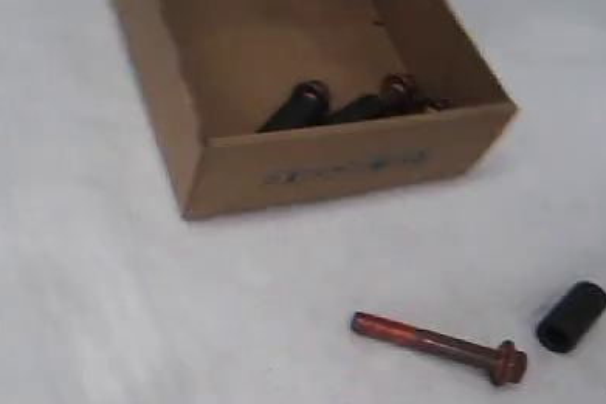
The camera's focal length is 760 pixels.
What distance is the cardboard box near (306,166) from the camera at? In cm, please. The depth of the cardboard box near (306,166) is 32.4 cm.
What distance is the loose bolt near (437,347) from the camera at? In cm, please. The depth of the loose bolt near (437,347) is 31.5 cm.
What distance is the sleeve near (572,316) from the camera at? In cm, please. The depth of the sleeve near (572,316) is 33.2 cm.
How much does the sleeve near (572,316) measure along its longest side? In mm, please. The estimated length of the sleeve near (572,316) is 37 mm.
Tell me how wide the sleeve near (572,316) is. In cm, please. Width-wise, the sleeve near (572,316) comes in at 1.8 cm.
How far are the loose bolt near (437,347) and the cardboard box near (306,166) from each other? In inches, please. Straight-line distance, the loose bolt near (437,347) to the cardboard box near (306,166): 3.7 in.
